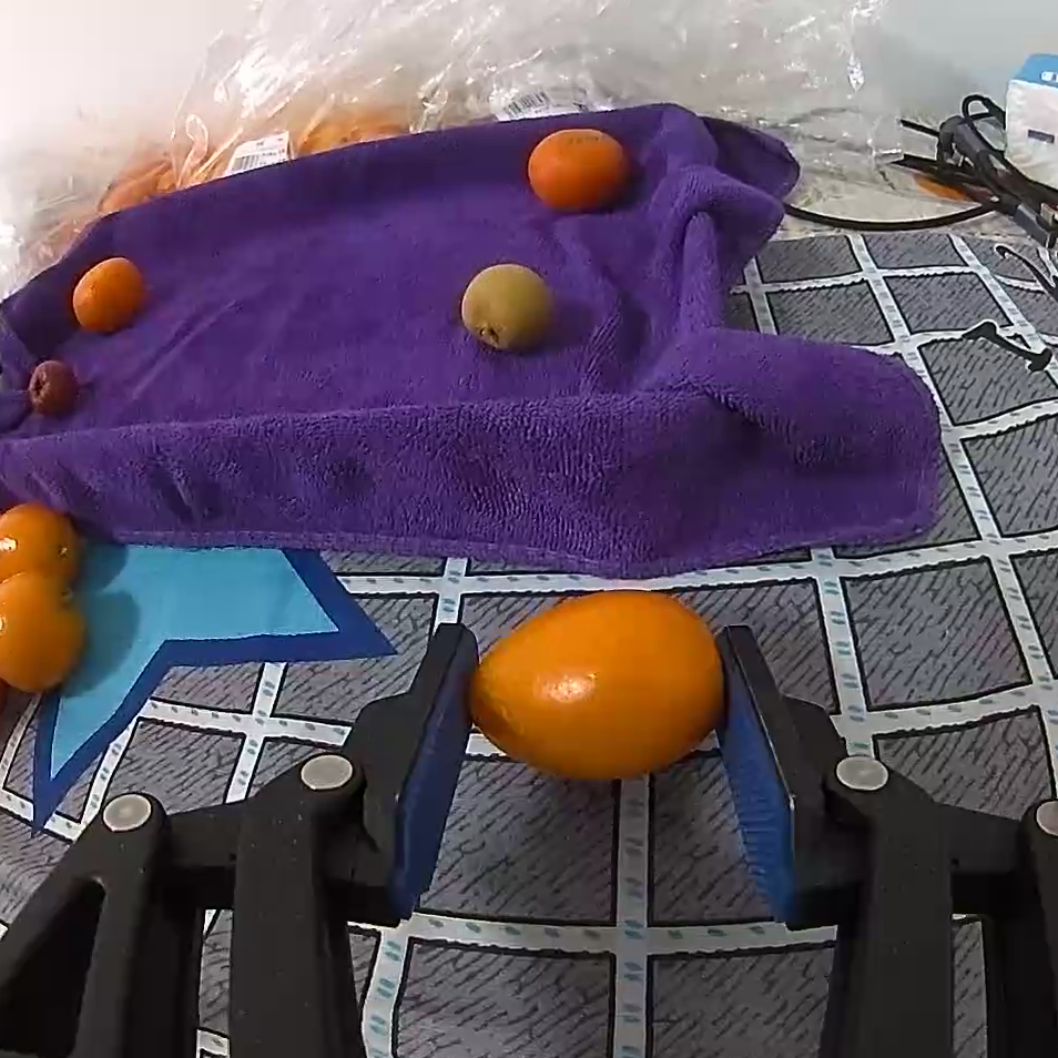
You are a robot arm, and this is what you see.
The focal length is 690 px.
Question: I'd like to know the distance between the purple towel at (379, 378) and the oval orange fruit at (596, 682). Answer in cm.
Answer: 14.3 centimeters

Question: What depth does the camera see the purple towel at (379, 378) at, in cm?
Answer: 20.6 centimeters

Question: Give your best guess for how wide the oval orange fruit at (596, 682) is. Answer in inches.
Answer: 1.5 inches

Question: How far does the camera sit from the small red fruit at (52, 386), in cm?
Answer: 21.4 centimeters

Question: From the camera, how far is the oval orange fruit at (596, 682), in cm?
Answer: 9.4 centimeters

